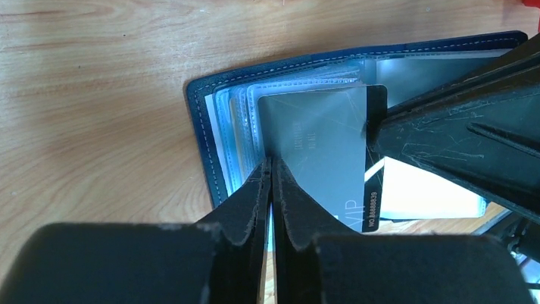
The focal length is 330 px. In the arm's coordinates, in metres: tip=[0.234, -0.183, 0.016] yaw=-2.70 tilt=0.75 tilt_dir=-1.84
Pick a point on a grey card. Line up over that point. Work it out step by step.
Grey card: pixel (314, 146)
Going straight down, the gripper lands at: (251, 150)
Offset right in the image ≈ 0.020 m
Offset up in the image ≈ 0.006 m
Image right, in the arm's axes = (cos(yaw), sin(yaw)) = (cos(-2.70), sin(-2.70)) = (-0.904, -0.427)
Image up, in the arm's axes = (-sin(yaw), cos(yaw)) = (0.427, -0.904)
Move = offset right × image right + offset up × image up = 0.020 × (-0.904, -0.427) + 0.006 × (0.427, -0.904) = (-0.016, -0.014) m
Goal = tip + move = (0.234, -0.183) + (-0.016, -0.014) = (0.218, -0.197) m
Length of the move = √((-0.016)² + (-0.014)²) = 0.021 m
Lined up before the move (within 0.02 m)? 0.021 ≥ 0.02, so no
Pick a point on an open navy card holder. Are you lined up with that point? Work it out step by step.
Open navy card holder: pixel (201, 116)
Going straight down, the gripper lands at: (251, 150)
Offset right in the image ≈ -0.026 m
Offset up in the image ≈ 0.022 m
Image right, in the arm's axes = (cos(yaw), sin(yaw)) = (cos(-2.70), sin(-2.70)) = (-0.904, -0.427)
Image up, in the arm's axes = (-sin(yaw), cos(yaw)) = (0.427, -0.904)
Move = offset right × image right + offset up × image up = -0.026 × (-0.904, -0.427) + 0.022 × (0.427, -0.904) = (0.033, -0.009) m
Goal = tip + move = (0.234, -0.183) + (0.033, -0.009) = (0.267, -0.192) m
Length of the move = √(0.033² + (-0.009)²) = 0.034 m
Lined up (within 0.02 m)? 0.034 ≥ 0.02, so no
